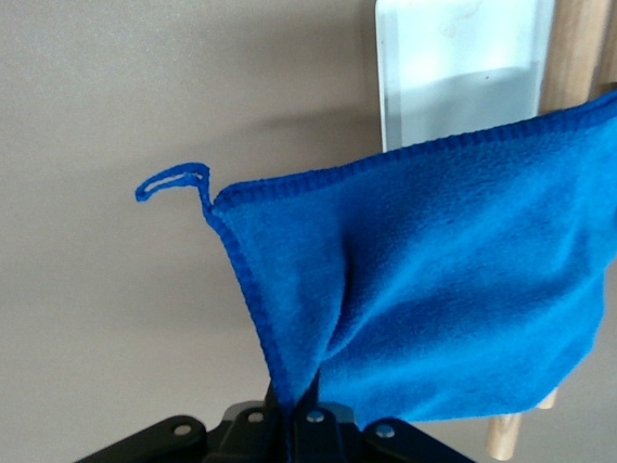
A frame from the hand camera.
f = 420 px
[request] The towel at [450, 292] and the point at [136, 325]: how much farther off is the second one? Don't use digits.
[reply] Seventeen centimetres
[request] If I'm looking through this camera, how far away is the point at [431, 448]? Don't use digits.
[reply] Ten centimetres
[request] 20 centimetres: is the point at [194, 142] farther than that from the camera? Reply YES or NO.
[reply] YES
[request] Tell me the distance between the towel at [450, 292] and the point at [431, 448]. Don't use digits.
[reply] Seven centimetres
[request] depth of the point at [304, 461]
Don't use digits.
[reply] Nine centimetres
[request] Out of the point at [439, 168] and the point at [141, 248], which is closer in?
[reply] The point at [439, 168]
